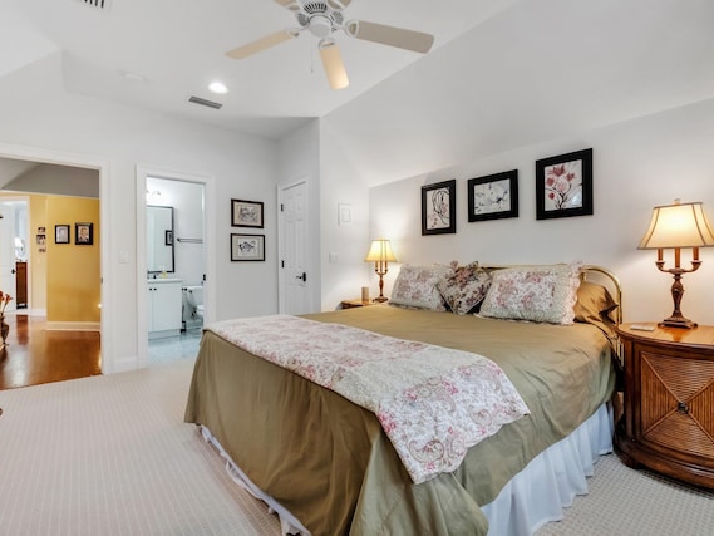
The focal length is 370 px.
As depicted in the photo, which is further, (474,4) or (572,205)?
(572,205)

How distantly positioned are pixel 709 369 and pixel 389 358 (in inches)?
61.0

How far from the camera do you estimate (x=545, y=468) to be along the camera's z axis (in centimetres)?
158

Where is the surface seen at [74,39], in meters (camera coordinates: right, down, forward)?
(-2.05, -1.67, 2.75)

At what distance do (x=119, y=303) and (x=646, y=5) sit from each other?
4843 mm

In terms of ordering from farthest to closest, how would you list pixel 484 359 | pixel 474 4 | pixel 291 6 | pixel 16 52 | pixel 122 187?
pixel 122 187
pixel 16 52
pixel 474 4
pixel 291 6
pixel 484 359

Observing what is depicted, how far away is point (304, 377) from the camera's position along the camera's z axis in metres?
1.47

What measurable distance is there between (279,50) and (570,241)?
8.71ft

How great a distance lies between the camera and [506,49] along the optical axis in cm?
248

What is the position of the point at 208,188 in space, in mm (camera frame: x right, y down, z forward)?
(-1753, -940, 4419)

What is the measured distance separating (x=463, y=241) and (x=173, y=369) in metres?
3.31

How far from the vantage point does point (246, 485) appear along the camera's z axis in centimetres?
188

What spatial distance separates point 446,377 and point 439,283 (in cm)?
192

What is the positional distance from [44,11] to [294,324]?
2573 millimetres

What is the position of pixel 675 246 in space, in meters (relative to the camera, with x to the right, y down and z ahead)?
(1.79, -0.12, 1.97)

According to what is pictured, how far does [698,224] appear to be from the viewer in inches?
77.0

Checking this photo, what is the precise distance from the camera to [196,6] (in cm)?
234

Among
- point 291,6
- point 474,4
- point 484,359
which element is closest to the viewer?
point 484,359

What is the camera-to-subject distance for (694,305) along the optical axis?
86.1 inches

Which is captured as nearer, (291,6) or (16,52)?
(291,6)

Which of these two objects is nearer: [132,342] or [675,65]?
[675,65]

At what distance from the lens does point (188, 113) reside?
4098 mm

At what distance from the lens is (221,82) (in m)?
3.34
